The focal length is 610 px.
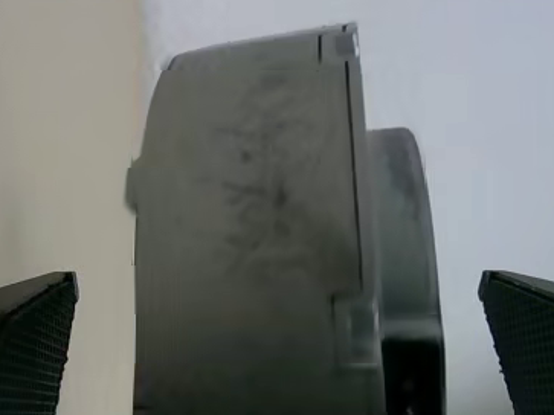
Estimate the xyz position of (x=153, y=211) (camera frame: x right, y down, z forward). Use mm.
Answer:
(-18, 1, 86)

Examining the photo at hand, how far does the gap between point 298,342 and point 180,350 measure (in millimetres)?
16

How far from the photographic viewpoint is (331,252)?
0.08m

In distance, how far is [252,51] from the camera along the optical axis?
97 millimetres

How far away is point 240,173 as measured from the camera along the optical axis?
0.272 ft

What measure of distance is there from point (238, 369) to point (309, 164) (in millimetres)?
29

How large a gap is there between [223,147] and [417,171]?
4.3 cm

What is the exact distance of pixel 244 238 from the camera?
78 mm

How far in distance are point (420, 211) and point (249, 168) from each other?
0.127ft

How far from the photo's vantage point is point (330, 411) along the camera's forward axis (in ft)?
0.24

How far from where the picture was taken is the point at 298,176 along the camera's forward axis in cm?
8.2

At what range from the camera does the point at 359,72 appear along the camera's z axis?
0.301 ft

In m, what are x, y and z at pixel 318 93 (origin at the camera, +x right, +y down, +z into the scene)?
(0.006, -0.017, 0.089)

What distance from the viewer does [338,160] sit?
0.273ft

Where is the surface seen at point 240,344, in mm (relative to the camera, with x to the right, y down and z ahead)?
(-5, 17, 74)

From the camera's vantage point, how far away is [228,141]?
3.40 inches

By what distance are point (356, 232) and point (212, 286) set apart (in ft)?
0.07
